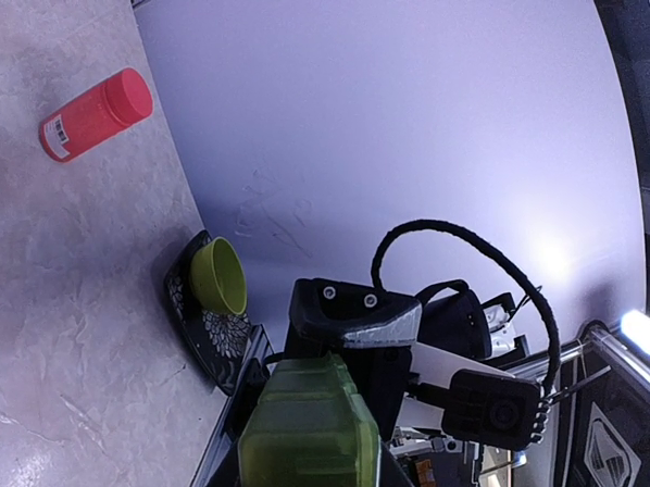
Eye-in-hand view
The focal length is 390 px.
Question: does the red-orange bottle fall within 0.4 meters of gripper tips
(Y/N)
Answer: Y.

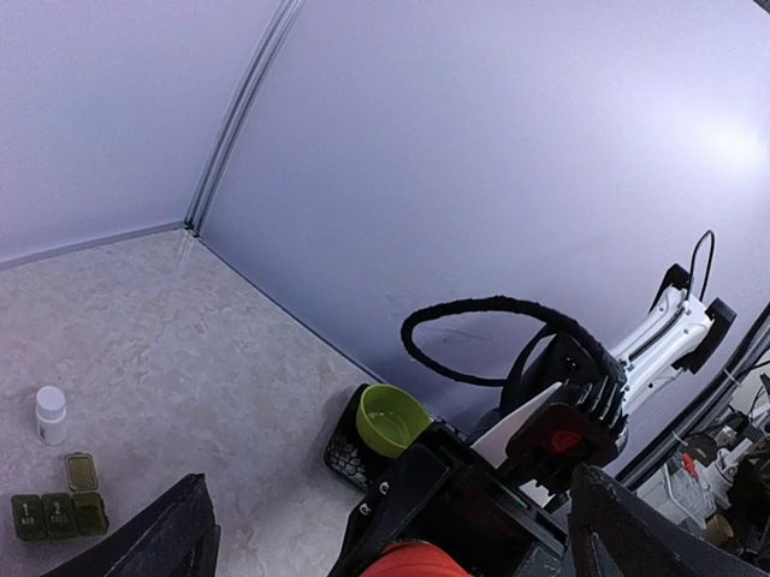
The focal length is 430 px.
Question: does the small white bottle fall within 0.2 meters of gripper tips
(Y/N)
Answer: N.

